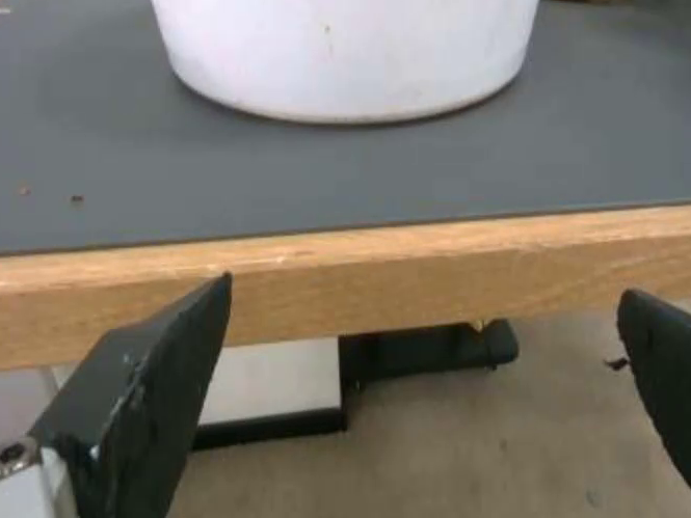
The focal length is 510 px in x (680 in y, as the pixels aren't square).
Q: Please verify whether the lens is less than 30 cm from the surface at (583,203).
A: yep
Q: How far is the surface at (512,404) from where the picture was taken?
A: In this image, the depth of the surface at (512,404) is roughly 112.9 cm.
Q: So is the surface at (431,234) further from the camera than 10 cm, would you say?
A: yep
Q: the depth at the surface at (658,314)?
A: Measured from the camera, the surface at (658,314) is 10.5 cm away.
